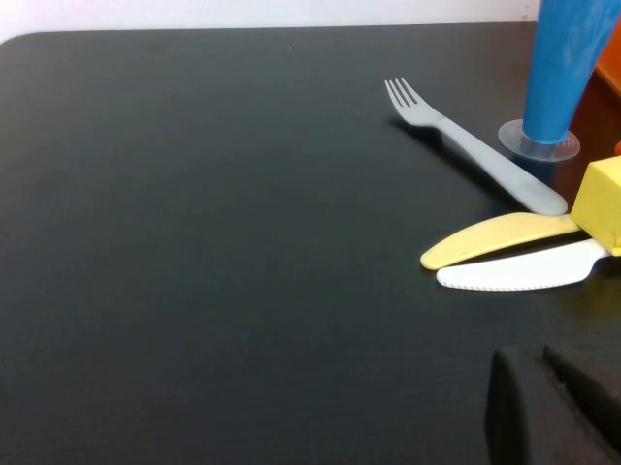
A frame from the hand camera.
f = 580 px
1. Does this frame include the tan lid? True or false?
False
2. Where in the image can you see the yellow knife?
<490, 239>
